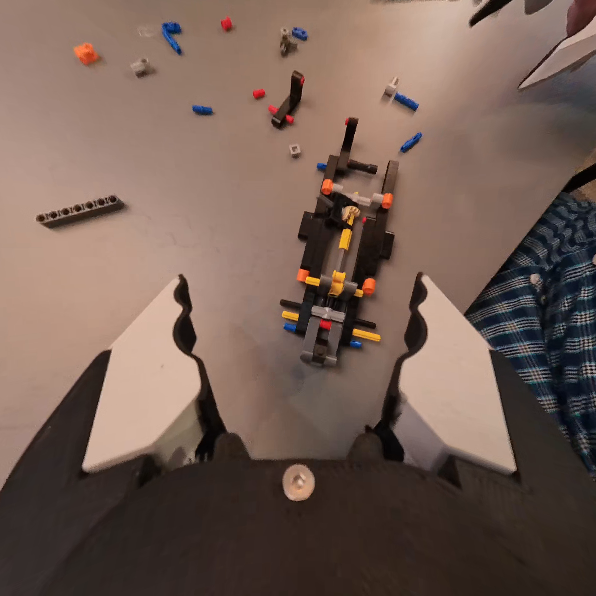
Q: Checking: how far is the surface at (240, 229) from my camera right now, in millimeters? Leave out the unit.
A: 208
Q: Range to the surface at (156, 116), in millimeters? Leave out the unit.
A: 222
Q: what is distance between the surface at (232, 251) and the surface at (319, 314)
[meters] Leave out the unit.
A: 0.083
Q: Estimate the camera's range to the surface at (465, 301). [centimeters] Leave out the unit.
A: 21.2
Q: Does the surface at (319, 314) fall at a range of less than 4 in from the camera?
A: No.
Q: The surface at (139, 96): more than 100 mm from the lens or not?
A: Yes.
